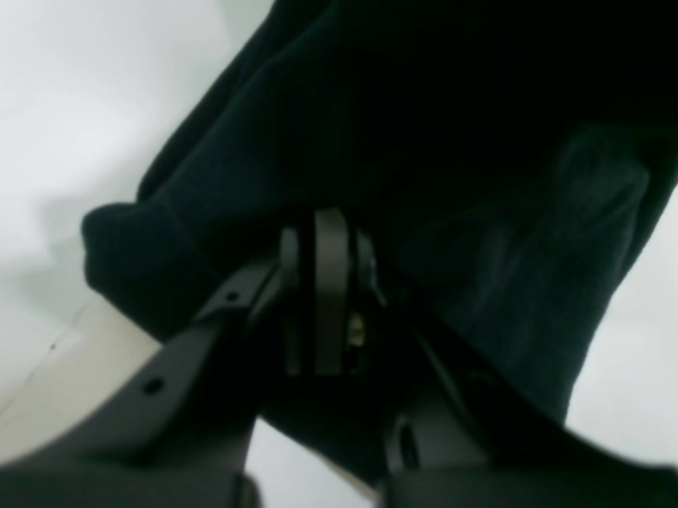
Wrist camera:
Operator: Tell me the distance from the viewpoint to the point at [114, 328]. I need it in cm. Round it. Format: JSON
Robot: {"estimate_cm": 10}
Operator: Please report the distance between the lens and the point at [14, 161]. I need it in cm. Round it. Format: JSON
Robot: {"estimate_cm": 9}
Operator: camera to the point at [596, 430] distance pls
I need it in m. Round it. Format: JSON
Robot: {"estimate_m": 0.17}
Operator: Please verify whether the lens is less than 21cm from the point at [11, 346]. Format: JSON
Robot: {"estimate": true}
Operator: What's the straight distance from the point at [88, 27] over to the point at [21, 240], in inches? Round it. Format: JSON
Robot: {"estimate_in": 2}
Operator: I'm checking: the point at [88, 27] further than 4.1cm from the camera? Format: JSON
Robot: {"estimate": true}
